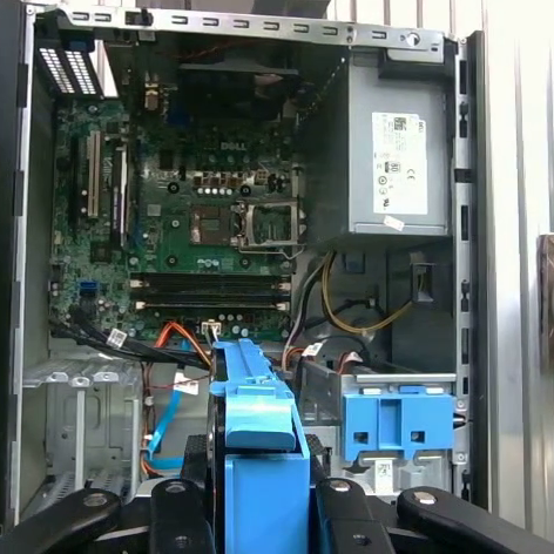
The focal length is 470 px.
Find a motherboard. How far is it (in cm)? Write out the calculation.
Position in the image: (178, 218)
Opposite edges: (53, 216), (300, 225)
Apparent size = √((300 − 53)² + (225 − 216)²) = 247 px
Real size ≈ 24.7 cm
Distance from the camera = focal length × real size / apparent size = 470 × 24.7 / 247 = 47.0 cm
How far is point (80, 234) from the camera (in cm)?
46.6
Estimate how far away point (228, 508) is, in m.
0.113
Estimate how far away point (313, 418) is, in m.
0.390
